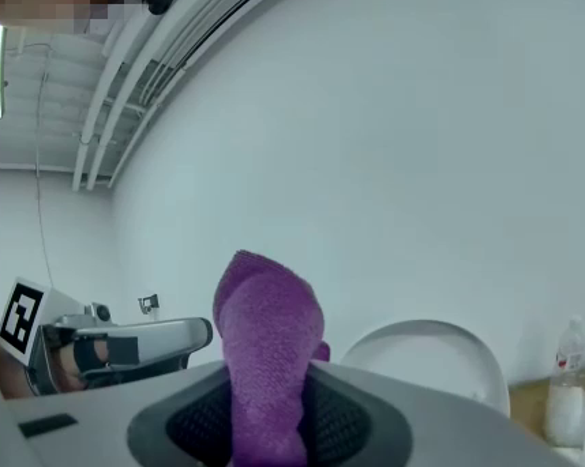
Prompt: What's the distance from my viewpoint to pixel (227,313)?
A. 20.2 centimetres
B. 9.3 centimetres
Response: B. 9.3 centimetres

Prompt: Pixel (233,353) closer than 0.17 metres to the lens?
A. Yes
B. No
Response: A. Yes

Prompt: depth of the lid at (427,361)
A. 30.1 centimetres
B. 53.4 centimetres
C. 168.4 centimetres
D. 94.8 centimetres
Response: A. 30.1 centimetres

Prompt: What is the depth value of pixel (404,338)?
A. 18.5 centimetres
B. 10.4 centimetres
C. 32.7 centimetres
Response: C. 32.7 centimetres

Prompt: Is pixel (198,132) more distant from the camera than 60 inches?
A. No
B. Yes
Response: A. No

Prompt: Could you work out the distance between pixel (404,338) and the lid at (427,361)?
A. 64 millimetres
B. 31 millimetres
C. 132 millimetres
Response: A. 64 millimetres

